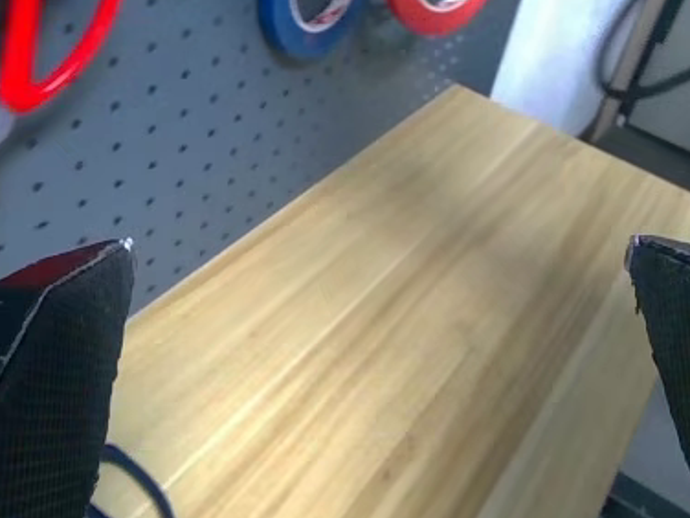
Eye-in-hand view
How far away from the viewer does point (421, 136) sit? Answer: 66.4 cm
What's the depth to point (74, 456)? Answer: 8.0 cm
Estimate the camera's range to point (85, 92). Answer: 32.0 cm
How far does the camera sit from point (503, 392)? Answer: 46.8 cm
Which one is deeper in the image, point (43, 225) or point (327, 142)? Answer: Point (327, 142)
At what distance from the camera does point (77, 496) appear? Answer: 8.0 cm
